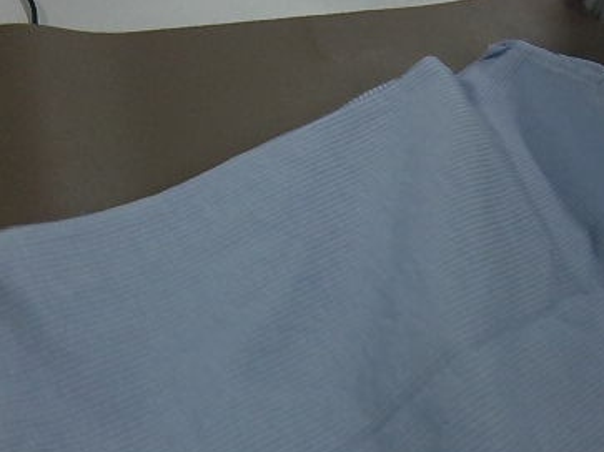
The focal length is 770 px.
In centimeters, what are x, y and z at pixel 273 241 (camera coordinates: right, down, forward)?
(-1.1, 0.7, 31.6)

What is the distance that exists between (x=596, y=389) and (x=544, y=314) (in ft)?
0.12

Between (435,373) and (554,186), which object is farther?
(554,186)

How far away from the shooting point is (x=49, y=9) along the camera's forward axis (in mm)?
562

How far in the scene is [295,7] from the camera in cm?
59.9

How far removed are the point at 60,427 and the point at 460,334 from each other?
0.521 feet

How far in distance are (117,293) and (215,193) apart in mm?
59

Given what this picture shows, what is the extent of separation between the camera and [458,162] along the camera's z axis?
0.36 m

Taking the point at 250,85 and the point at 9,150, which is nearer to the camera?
the point at 9,150

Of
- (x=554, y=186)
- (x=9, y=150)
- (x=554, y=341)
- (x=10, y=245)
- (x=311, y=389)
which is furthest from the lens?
(x=554, y=186)

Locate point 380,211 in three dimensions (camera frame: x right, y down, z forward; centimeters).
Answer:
(3.4, -0.6, 33.5)

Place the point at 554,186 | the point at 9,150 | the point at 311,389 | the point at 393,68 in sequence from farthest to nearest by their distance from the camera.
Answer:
the point at 393,68 > the point at 554,186 > the point at 9,150 > the point at 311,389

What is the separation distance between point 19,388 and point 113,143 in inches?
5.22

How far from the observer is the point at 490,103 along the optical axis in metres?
0.40

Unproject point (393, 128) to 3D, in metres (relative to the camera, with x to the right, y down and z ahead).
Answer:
(0.041, -0.044, 0.349)

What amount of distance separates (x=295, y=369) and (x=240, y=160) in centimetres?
9.1

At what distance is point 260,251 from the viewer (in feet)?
1.03

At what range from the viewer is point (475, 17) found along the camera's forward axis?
17.35 inches

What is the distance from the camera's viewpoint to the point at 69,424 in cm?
26.5

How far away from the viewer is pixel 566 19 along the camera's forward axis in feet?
1.47

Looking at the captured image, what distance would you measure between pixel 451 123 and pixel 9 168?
198 mm

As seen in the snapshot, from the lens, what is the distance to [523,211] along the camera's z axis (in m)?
0.36
